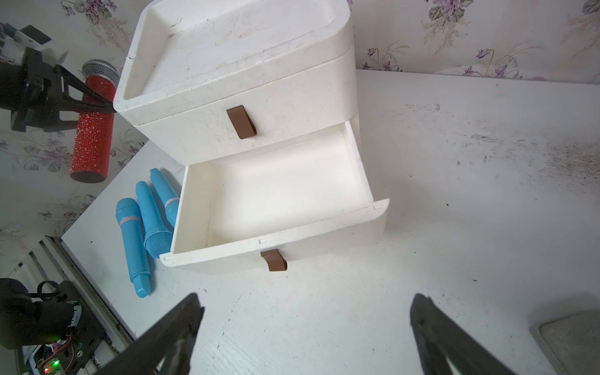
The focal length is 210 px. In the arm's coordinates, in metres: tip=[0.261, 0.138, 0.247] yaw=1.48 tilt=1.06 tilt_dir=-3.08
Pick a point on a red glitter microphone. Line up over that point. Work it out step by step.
Red glitter microphone: pixel (94, 125)
Spot straight below the gripper: (348, 323)
Offset right in the image ≈ -0.323 m
Offset up in the image ≈ 0.224 m
Image right, in the arm's axes = (cos(yaw), sin(yaw)) = (cos(1.48), sin(1.48)) = (0.091, 0.996)
Image up, in the arm's axes = (-sin(yaw), cos(yaw)) = (-0.996, 0.091)
Move = offset right × image right + offset up × image up = -0.323 × (0.091, 0.996) + 0.224 × (-0.996, 0.091) = (-0.252, -0.301) m
New position = tip + move = (0.261, 0.138) + (-0.252, -0.301) = (0.009, -0.163) m
Length of the move = √((-0.252)² + (-0.301)²) = 0.393 m
Already lined up (within 0.02 m)? 0.393 ≥ 0.02, so no
